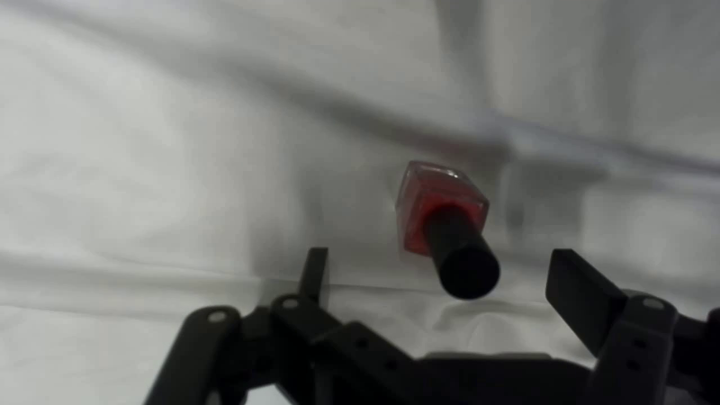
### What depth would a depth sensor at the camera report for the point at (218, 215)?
19.4 centimeters

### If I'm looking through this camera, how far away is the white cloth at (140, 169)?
18.8 centimeters

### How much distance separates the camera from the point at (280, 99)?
17.6 centimeters

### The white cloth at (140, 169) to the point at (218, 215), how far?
4.0 centimeters

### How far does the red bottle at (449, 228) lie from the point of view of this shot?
13.0 centimeters

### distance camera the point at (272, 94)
17.6 centimeters

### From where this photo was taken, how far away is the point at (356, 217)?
19.3 centimeters

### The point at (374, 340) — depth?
9.2 centimeters

